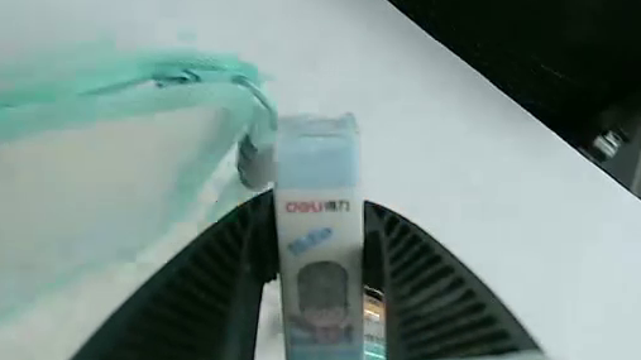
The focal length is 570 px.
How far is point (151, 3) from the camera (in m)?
0.440
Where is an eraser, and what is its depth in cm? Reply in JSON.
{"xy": [316, 185], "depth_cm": 12.2}
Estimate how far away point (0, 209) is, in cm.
33.7
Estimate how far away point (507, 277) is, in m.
0.435
